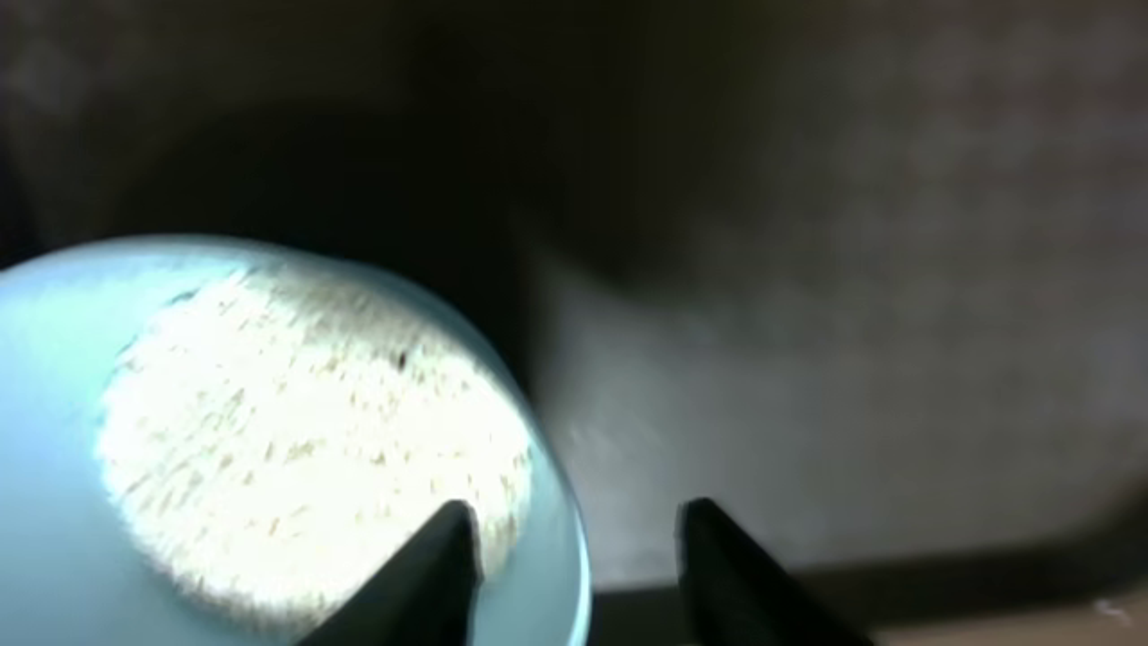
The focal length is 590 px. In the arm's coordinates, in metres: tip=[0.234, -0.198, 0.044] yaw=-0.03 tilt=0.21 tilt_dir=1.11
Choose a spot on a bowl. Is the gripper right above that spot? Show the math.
Bowl: pixel (85, 594)
Where the gripper would land: (556, 405)
Offset right in the picture ≈ -0.104 m
Offset up in the picture ≈ -0.034 m
Picture right, in the arm's axes = (cos(yaw), sin(yaw)) = (cos(-0.03), sin(-0.03)) = (1.000, -0.030)
Picture up, in the arm's axes = (-sin(yaw), cos(yaw)) = (0.030, 1.000)
Move = offset right × picture right + offset up × picture up = -0.104 × (1.000, -0.030) + (-0.034) × (0.030, 1.000) = (-0.105, -0.031) m
Target = tip + move = (0.234, -0.198) + (-0.105, -0.031) = (0.129, -0.229) m
Distance to move = √((-0.105)² + (-0.031)²) = 0.109 m
Lined up (within 0.02 m)? 0.109 ≥ 0.02, so no
